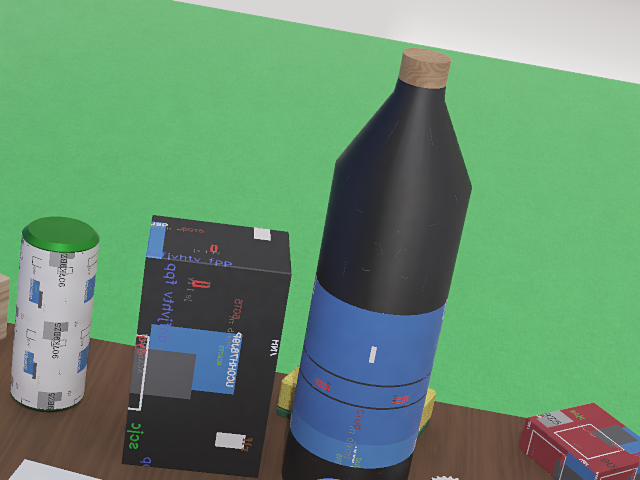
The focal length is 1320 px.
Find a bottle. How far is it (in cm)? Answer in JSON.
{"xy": [381, 285], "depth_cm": 82.0}
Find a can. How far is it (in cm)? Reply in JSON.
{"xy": [53, 313], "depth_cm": 91.1}
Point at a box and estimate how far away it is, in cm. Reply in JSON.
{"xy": [206, 346], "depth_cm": 86.9}
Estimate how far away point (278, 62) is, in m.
4.692
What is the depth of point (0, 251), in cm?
297.7
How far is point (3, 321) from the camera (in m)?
1.024
